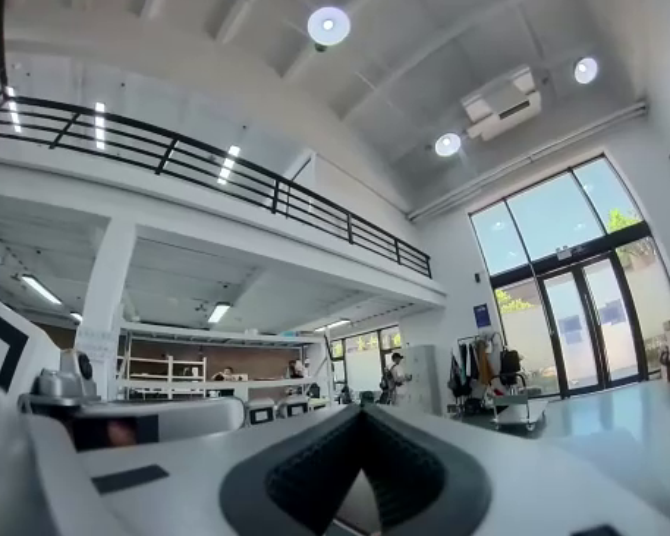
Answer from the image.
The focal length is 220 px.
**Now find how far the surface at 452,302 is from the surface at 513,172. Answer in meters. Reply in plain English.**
Straight-line distance, the surface at 513,172 to the surface at 452,302: 3.31 m.

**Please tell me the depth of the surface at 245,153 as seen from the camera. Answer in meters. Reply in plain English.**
The distance between the camera and the surface at 245,153 comes out to 4.99 m.

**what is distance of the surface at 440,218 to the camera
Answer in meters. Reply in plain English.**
The surface at 440,218 appears at a camera distance of 5.25 m.

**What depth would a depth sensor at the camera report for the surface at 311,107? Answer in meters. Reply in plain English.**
The surface at 311,107 sits 4.27 m from the camera.

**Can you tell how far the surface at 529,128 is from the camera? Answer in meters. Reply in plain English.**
The range from the camera to the surface at 529,128 is 3.43 m.

